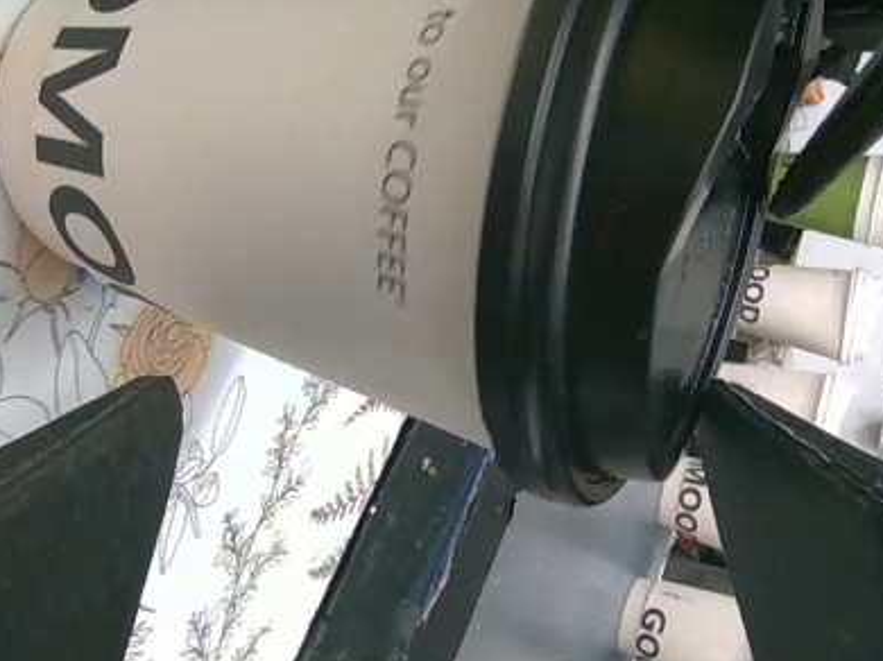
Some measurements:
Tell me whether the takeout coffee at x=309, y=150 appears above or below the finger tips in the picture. above
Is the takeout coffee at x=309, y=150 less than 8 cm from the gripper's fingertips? yep
